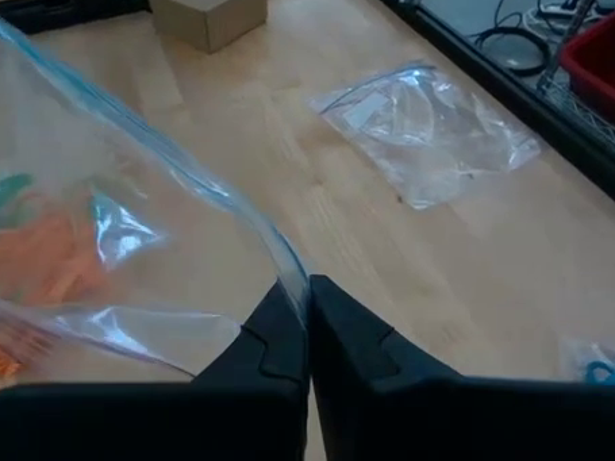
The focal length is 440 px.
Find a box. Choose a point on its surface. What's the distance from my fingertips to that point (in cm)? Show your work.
Where the fingertips would meet: at (302, 294), depth ≈ 10.9 cm
Box: at (208, 7), depth ≈ 49.2 cm
Ahead = object depth − fingertip depth = 49.2 − 10.9 = 38.3 cm
Right of the fingertips ≈ -6.8 cm
Down from the fingertips ≈ -25.6 cm
Total distance = √(ahead² + right² + down²) = √(38.3² + (-6.8)² + (-25.6)²) = 46.6 cm
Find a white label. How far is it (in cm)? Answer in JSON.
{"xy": [356, 116], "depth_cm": 42.3}
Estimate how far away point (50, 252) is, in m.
0.338
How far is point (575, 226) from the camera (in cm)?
34.2
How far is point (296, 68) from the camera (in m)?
0.496
